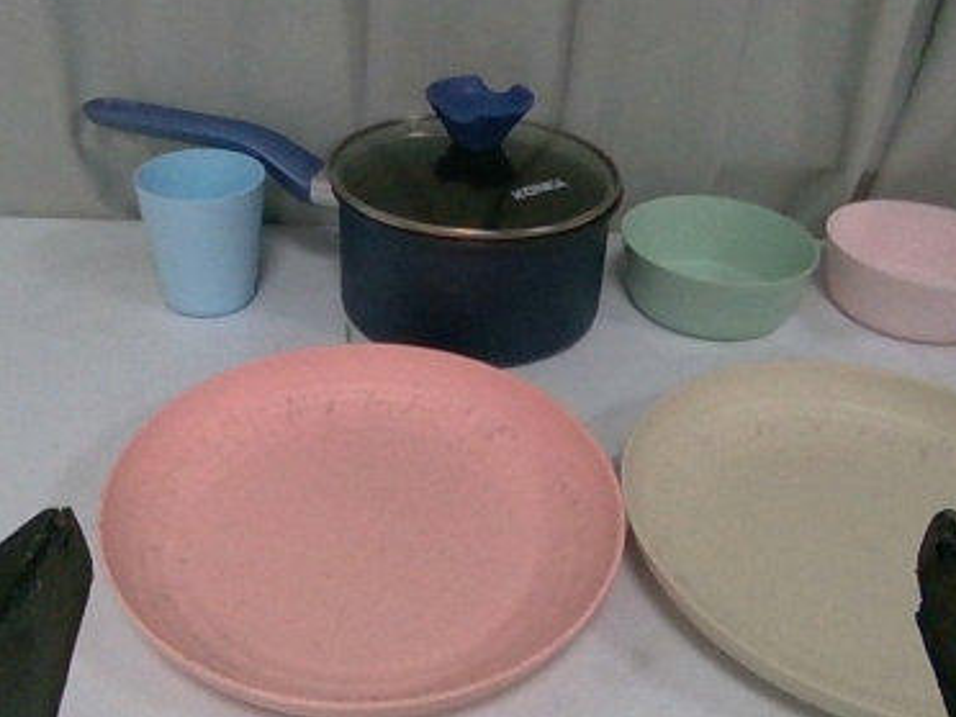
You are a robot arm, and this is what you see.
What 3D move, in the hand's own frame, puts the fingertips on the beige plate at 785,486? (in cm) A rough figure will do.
18 right, then 25 down, then 30 forward
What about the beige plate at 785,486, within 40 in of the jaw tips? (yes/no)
yes
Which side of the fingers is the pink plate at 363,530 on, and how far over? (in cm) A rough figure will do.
2 left
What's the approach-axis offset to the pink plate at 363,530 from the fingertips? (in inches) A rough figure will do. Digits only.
11
